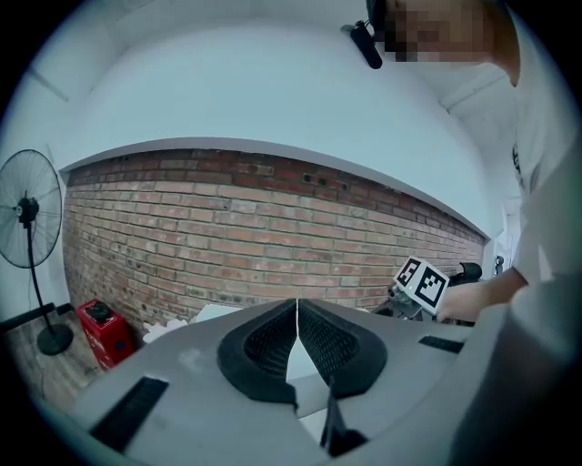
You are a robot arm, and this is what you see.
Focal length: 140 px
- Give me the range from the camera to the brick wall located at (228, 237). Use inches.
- Approximately 21.0 in.
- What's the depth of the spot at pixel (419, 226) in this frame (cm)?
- Approximately 70.4 cm.
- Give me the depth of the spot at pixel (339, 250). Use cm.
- Approximately 61.1 cm.
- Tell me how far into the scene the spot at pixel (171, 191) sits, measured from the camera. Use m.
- Approximately 0.483 m.
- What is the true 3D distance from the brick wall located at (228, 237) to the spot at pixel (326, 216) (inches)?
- Approximately 16.8 in.
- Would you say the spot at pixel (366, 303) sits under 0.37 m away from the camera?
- No.
